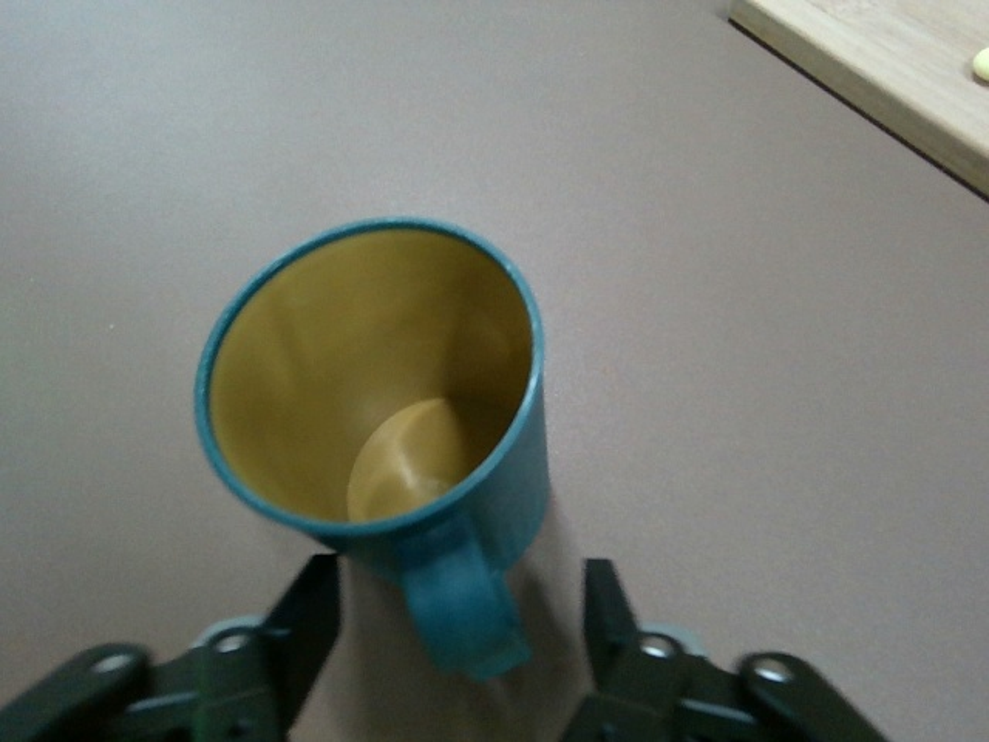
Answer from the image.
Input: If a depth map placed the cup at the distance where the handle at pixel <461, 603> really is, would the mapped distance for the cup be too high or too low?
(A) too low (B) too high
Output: A
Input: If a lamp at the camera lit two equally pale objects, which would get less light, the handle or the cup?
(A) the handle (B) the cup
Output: B
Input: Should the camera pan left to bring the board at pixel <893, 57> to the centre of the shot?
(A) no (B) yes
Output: A
